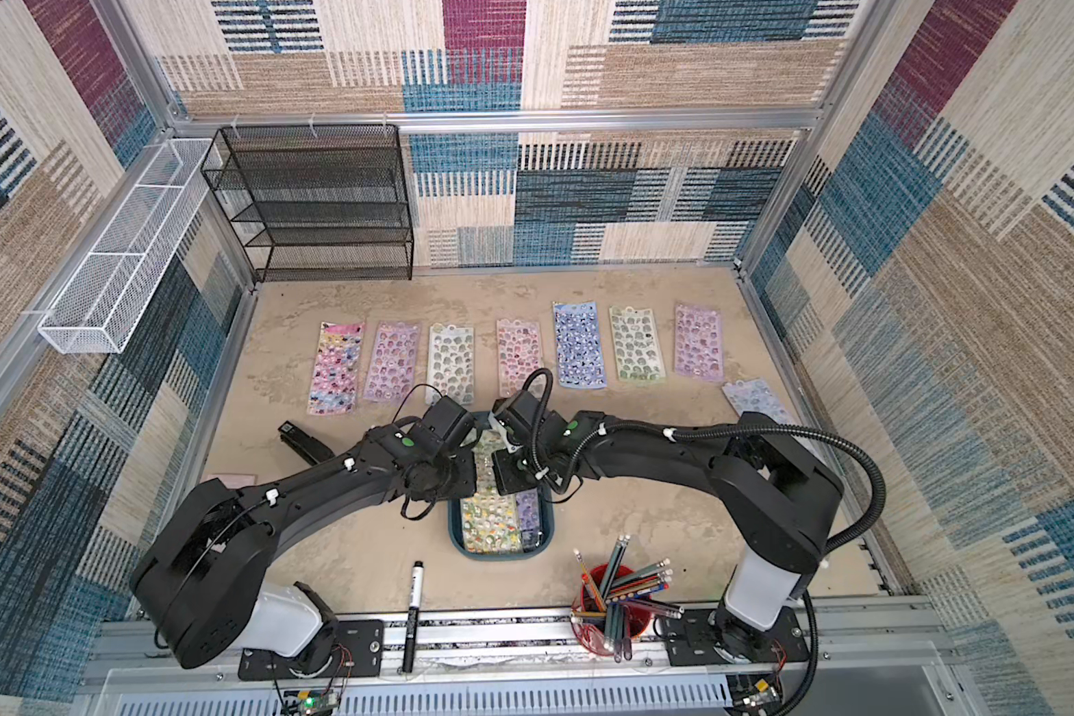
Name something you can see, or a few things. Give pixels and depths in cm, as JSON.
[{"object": "aluminium base rail", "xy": [504, 666], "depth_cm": 74.0}, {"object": "black wire shelf rack", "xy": [305, 202], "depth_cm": 111.8}, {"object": "white wire mesh basket", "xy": [104, 301], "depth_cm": 72.1}, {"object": "red pencil cup", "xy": [609, 610], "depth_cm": 71.6}]
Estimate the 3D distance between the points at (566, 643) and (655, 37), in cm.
96.2
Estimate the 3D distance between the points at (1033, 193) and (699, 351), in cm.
54.7
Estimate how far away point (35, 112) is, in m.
0.671
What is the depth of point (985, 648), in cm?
70.4
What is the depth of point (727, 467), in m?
0.480
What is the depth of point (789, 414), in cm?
98.2
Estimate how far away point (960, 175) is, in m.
0.706
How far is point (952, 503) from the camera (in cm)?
73.9
